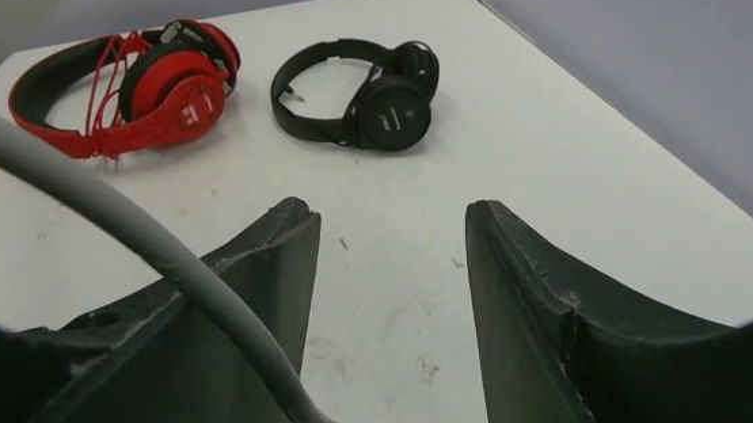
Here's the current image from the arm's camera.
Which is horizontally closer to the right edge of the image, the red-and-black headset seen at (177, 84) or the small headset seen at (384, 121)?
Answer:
the small headset
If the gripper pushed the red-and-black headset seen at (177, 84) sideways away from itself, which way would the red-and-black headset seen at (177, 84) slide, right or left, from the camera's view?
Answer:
left
